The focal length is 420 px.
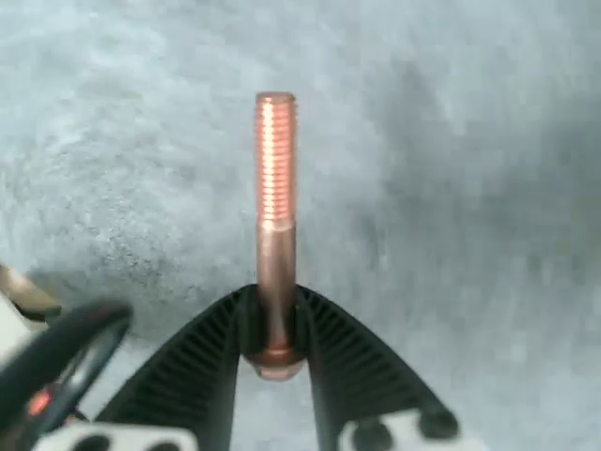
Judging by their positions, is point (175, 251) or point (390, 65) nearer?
point (390, 65)

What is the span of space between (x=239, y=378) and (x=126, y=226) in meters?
0.10

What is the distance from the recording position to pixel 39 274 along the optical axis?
205 mm

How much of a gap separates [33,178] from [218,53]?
99mm

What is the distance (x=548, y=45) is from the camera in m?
0.14

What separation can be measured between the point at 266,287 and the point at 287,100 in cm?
5.1

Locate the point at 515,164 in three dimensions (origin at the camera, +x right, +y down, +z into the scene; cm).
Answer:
(8.2, -2.3, 16.1)

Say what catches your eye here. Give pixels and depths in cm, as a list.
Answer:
- desk (470, 141): 15.8 cm

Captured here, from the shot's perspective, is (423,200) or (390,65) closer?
(390,65)

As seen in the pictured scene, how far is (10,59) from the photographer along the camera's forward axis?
16.0 centimetres

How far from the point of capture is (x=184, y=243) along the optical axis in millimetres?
193

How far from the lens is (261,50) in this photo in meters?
0.15

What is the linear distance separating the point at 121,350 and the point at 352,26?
0.20 m

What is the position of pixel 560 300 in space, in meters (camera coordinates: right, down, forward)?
(0.115, 0.033, 0.187)

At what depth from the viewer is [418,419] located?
78 millimetres

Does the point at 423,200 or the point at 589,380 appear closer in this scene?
the point at 423,200

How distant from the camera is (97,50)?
0.509 ft

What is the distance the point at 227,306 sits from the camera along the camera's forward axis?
0.12 metres
